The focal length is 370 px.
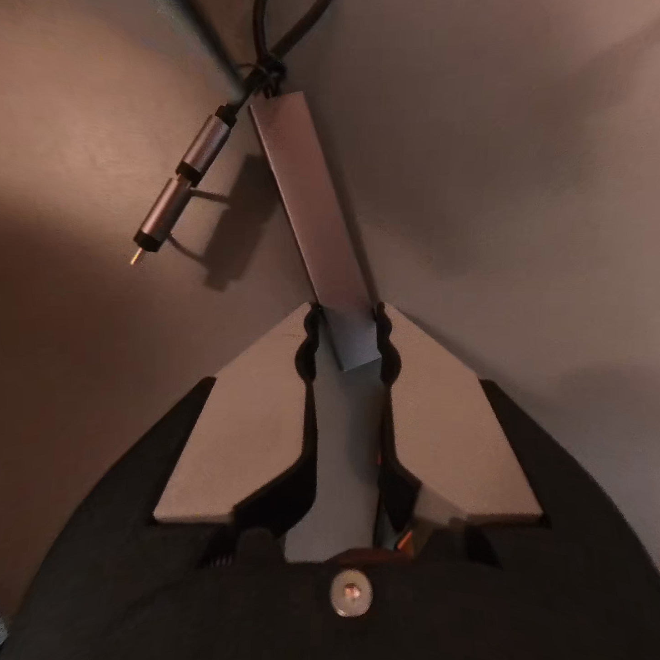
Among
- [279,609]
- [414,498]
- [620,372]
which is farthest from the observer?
[620,372]

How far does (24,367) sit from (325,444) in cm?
13.9

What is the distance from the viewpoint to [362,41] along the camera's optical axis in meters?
0.144

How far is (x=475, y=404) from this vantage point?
0.276 ft

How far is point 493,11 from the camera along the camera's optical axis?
0.458 feet

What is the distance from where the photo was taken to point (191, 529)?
0.203ft

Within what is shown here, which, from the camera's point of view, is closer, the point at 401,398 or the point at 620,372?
the point at 401,398

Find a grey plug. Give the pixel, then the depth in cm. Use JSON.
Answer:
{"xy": [192, 174], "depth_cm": 13.6}

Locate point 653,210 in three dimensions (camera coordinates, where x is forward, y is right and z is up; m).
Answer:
(0.144, 0.133, 0.048)

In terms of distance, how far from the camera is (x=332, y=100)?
0.148m

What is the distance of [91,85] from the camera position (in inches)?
6.05

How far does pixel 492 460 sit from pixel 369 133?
0.131m

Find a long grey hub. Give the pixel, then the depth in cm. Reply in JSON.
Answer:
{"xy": [315, 207], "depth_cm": 14.7}

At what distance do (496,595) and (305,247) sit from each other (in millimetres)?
126

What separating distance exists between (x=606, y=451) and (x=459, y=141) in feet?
0.494

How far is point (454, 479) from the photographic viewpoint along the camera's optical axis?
6.7cm

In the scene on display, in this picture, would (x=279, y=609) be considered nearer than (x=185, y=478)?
Yes

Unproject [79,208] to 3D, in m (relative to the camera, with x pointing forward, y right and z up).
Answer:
(0.160, -0.103, 0.050)

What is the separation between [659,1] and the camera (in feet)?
0.441
